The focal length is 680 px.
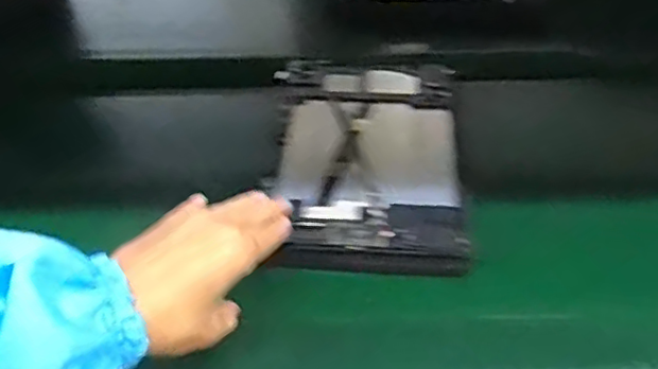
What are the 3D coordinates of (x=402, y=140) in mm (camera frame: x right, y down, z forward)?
(60, -36, 556)

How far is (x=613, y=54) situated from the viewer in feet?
2.38

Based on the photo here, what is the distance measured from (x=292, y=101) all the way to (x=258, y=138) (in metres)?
0.06

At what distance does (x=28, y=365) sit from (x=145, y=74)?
1.462 feet

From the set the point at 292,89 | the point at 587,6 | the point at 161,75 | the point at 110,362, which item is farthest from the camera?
the point at 587,6

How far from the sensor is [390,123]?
1.869ft

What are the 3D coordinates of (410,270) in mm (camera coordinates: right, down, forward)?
(56, 60, 469)

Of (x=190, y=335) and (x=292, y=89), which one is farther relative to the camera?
(x=292, y=89)

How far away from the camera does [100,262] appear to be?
35.3cm

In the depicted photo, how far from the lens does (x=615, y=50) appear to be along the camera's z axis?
73.1 cm

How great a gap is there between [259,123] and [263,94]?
5.0 cm

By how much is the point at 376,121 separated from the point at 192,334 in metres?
0.27

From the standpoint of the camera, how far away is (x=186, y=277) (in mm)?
362

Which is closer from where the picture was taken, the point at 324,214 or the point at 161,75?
the point at 324,214

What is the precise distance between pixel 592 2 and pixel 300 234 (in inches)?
19.74

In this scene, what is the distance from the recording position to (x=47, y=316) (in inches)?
11.68

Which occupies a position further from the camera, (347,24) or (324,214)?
(347,24)

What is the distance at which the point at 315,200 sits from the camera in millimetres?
500

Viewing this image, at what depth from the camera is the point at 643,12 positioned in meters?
0.79

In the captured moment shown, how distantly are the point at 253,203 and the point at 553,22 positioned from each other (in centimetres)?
46.3

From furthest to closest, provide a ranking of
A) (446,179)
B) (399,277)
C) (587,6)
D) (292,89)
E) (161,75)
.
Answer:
(587,6) → (161,75) → (292,89) → (446,179) → (399,277)

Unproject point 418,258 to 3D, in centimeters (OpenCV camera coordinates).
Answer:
(6.1, 5.0, 46.5)

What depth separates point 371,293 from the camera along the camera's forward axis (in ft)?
1.54
